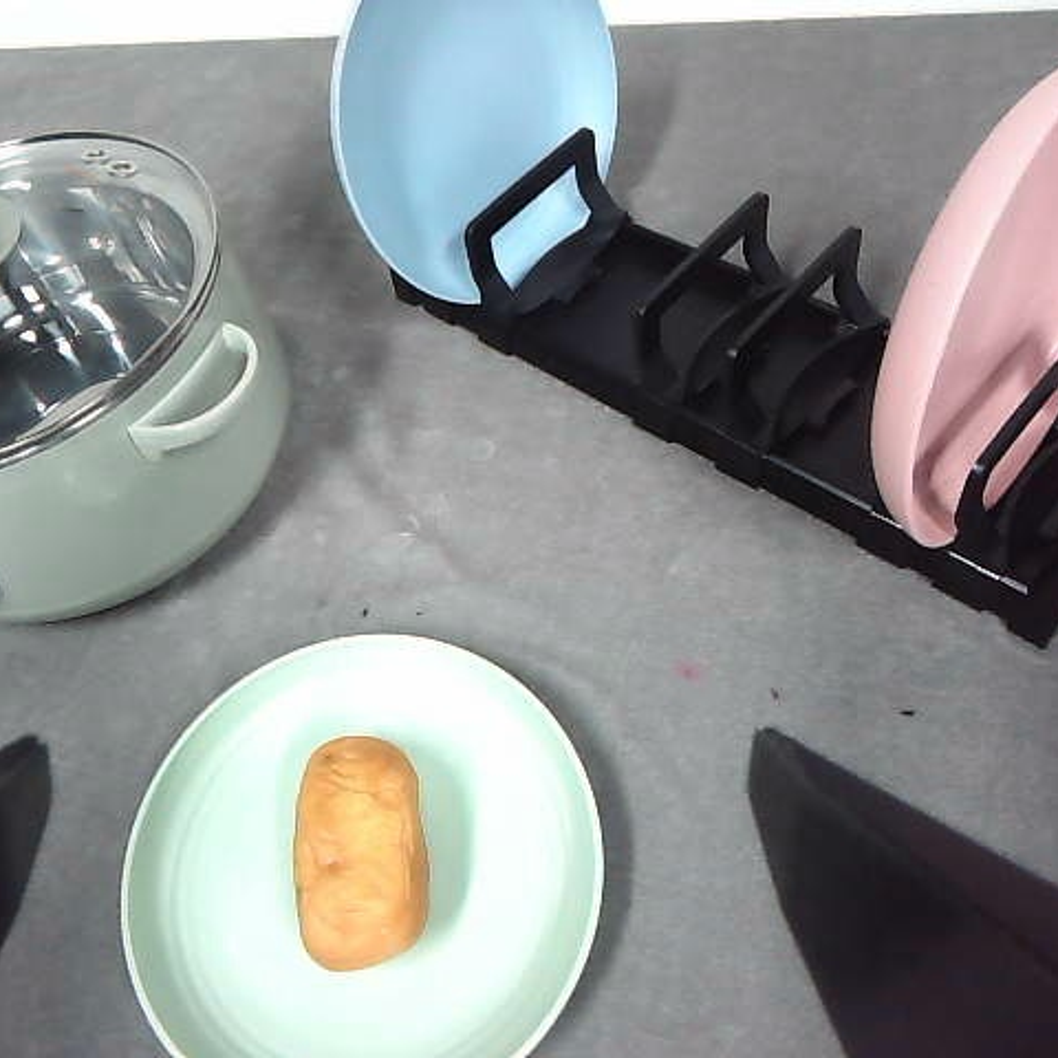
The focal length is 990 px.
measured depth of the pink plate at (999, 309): 45 cm
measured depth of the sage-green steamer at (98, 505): 45 cm
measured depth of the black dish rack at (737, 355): 46 cm
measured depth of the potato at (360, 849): 38 cm
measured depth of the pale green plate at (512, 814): 42 cm
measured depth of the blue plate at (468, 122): 57 cm
